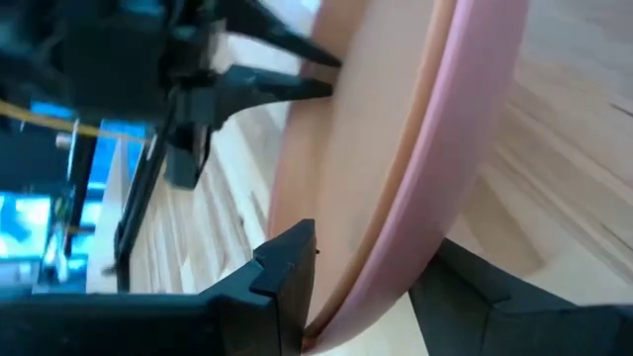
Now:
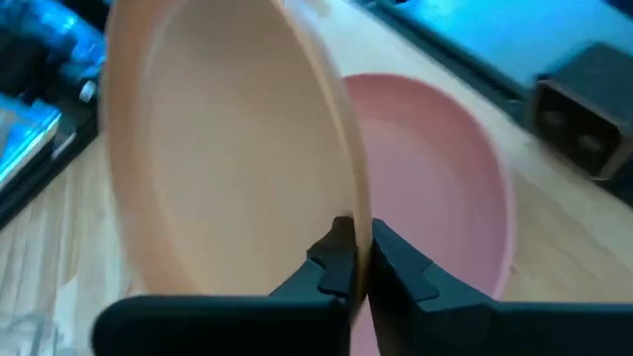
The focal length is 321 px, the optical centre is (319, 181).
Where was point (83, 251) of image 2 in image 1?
[187, 234]
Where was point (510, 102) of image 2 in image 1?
out of view
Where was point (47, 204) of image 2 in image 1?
[157, 201]
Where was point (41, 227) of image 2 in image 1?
[158, 222]
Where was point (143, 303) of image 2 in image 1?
on the gripper
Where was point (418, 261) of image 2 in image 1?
on the gripper
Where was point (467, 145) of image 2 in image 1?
out of view
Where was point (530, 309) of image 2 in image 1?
on the gripper
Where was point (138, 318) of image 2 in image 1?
on the gripper
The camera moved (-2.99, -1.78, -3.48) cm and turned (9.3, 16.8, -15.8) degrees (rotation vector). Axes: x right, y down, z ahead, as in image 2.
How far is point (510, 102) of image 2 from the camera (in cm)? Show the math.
Same point in image 1: out of view, so can't triangulate
Depth ~ 20.0 cm
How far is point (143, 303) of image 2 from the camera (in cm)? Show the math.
Same point in image 1: it moves with the camera, so can't triangulate
Depth ~ 3.5 cm
